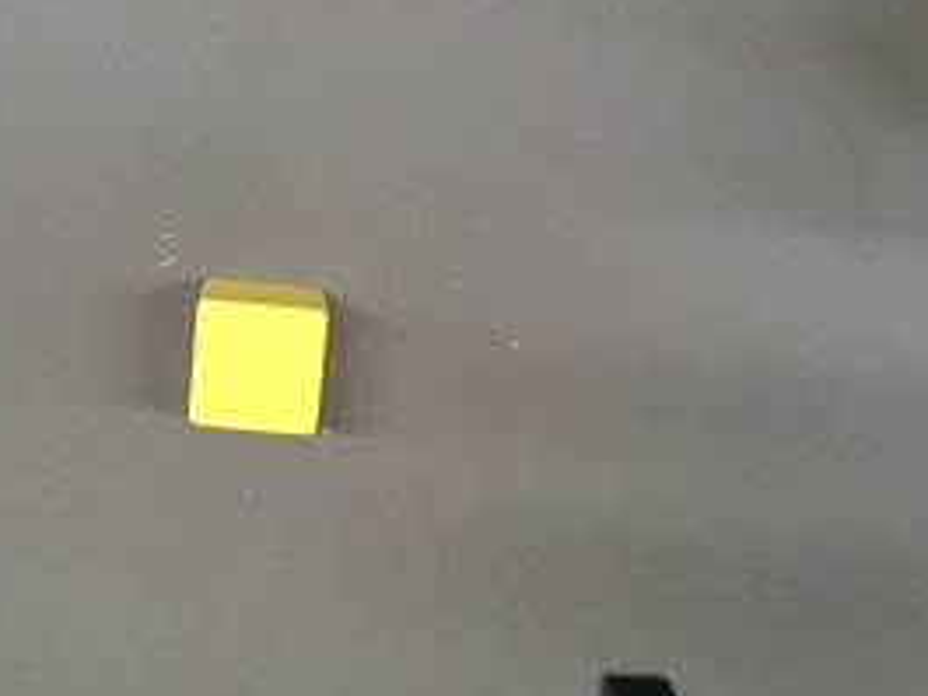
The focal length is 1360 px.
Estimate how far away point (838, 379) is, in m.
0.567
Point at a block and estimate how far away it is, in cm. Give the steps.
Position in the image: (253, 358)
Edges: (192, 351), (331, 363)
Size in the image = √((331 − 192)² + (363 − 351)²) = 140 px
True size ≈ 5.3 cm
Distance = focal length × true size ÷ size in the image = 1360 × 5.3 ÷ 140 = 51.5 cm
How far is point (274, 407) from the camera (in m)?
0.520
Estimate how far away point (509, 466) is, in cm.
57.2
